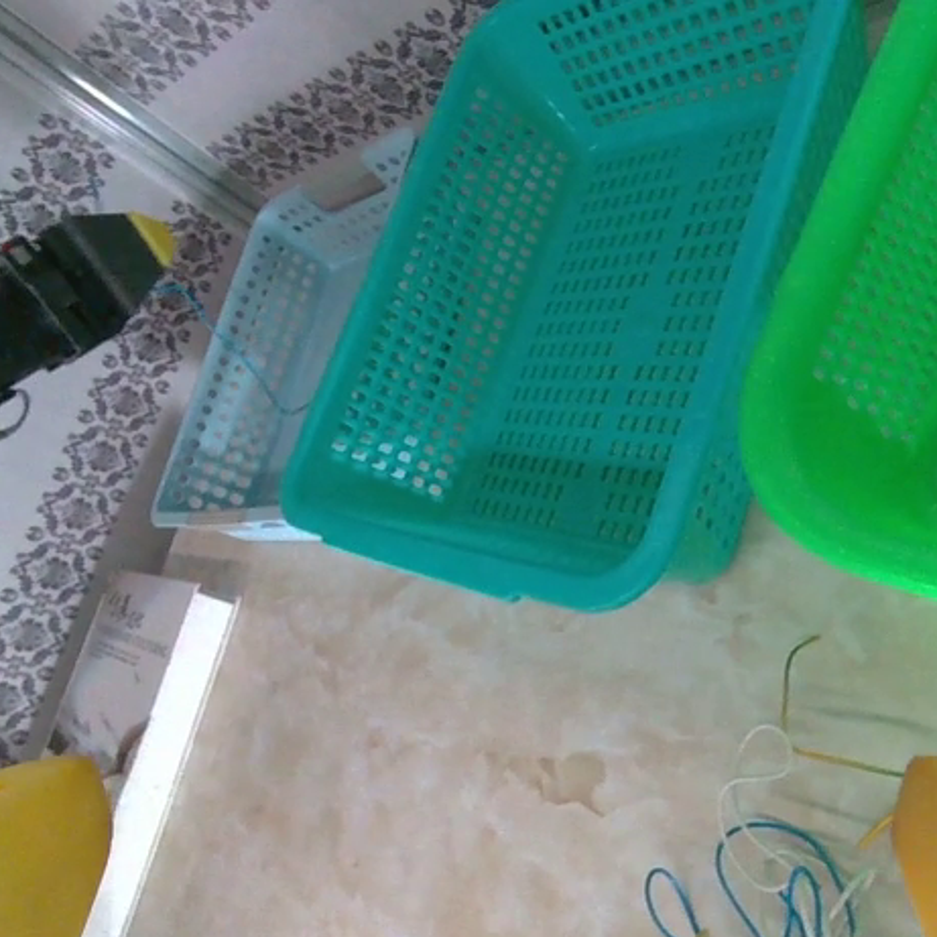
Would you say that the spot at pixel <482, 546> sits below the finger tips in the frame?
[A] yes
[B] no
[B]
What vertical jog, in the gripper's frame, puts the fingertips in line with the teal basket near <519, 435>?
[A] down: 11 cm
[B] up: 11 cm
[A]
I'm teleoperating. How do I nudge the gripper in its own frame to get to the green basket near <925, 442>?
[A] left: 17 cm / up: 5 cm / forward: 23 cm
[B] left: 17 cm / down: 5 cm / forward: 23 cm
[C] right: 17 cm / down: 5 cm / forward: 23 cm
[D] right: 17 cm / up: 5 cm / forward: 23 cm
[C]
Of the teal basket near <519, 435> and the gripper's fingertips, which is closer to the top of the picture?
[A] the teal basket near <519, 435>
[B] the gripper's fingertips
[A]
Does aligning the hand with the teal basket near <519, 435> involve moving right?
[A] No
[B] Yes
[B]
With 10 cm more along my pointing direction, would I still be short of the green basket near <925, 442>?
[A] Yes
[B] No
[A]
